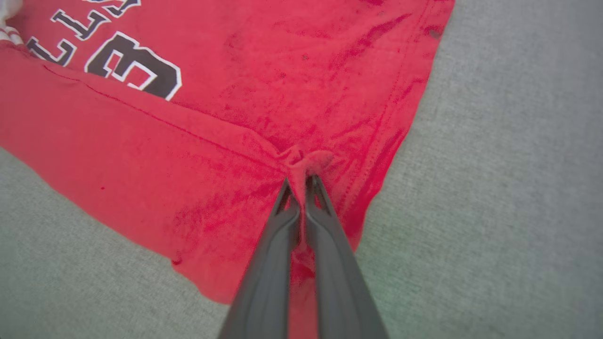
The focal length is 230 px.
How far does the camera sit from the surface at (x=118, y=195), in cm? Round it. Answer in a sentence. The z-distance from the camera to the surface at (x=118, y=195) is 13 cm.
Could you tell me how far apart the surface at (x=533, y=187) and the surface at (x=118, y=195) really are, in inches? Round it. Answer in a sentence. The distance of the surface at (x=533, y=187) from the surface at (x=118, y=195) is about 9 in.
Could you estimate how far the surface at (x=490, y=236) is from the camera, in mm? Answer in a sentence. Looking through the camera, the surface at (x=490, y=236) is about 114 mm away.
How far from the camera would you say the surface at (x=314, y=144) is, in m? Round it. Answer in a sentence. The surface at (x=314, y=144) appears at a camera distance of 0.13 m.
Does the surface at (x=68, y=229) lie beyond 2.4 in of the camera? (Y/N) Y
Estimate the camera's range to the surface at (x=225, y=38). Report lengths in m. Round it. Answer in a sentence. The surface at (x=225, y=38) sits 0.16 m from the camera.
